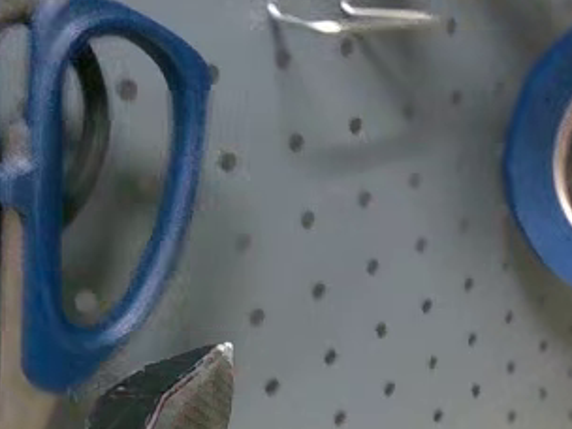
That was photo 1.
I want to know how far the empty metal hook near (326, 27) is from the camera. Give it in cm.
22.7 centimetres
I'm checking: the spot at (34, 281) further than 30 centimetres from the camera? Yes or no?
No
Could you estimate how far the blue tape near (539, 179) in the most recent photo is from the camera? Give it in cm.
26.9 centimetres
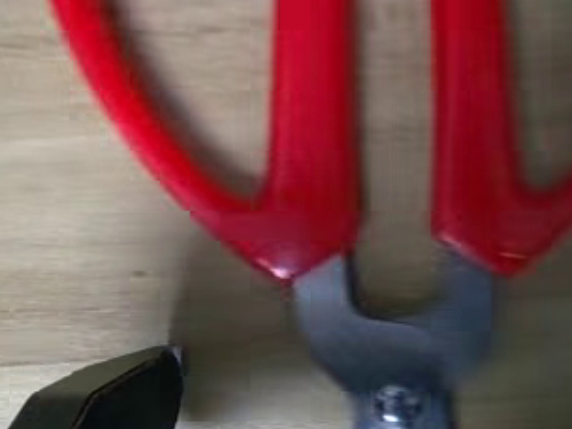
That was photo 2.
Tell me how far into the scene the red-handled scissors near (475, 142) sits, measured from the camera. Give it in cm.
9.8 centimetres
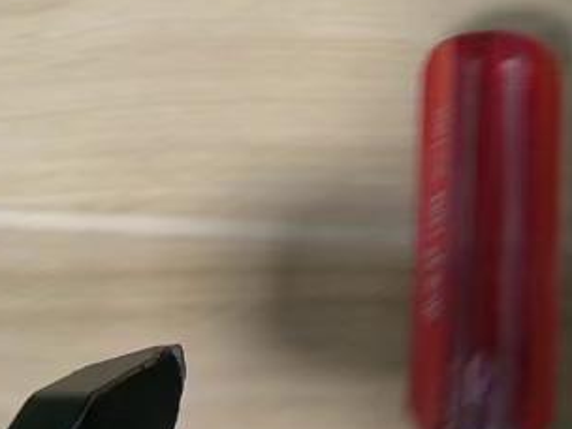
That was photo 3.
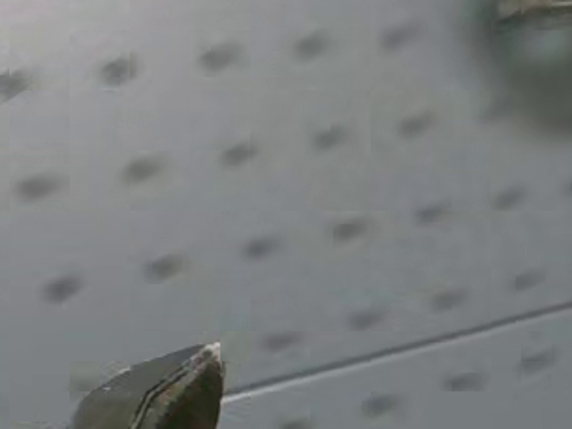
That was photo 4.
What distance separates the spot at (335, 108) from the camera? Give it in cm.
22.1 centimetres
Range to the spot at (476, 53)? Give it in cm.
23.0 centimetres
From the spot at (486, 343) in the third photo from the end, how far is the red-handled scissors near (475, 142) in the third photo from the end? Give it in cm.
2.8 centimetres
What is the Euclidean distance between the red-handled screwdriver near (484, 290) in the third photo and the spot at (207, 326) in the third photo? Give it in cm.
4.9 centimetres
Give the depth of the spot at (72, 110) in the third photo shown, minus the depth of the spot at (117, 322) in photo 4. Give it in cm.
-5.8 centimetres
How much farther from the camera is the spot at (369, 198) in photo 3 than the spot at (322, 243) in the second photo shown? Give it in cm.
3.3 centimetres
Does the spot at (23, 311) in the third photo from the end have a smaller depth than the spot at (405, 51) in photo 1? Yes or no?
Yes
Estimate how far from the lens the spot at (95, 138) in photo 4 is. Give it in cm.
20.7 centimetres
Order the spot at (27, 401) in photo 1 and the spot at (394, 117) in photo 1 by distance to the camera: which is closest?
The spot at (27, 401) in photo 1
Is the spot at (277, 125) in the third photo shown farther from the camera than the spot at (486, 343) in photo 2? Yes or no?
Yes
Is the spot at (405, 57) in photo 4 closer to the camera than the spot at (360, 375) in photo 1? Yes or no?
Yes
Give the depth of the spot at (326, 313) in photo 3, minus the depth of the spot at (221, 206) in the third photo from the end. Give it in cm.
2.8 centimetres
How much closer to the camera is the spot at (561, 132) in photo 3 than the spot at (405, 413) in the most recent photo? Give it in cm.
9.3 centimetres
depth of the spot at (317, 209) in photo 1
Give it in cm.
24.5 centimetres
